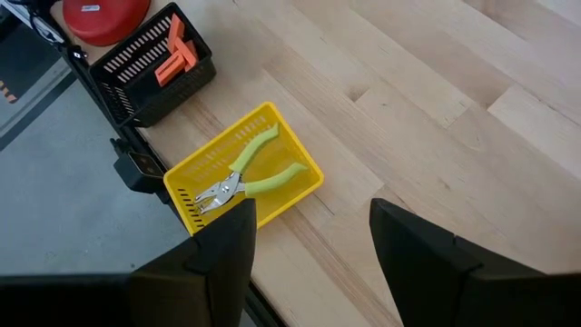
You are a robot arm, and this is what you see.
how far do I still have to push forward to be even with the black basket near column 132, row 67 13.9 inches
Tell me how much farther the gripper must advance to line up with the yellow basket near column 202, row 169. 9.4 inches
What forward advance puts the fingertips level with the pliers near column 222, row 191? 8.1 inches
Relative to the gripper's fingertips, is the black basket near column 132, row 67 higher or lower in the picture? Higher
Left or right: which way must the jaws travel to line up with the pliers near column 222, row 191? Left
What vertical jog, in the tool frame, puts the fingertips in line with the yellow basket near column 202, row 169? 3.1 inches down
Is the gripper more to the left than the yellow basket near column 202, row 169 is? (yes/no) No
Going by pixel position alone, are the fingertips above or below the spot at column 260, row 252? Above
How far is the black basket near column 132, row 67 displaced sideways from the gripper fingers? 9.5 inches left
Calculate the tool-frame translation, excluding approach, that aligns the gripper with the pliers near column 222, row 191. 3.4 inches left / 3.6 inches down
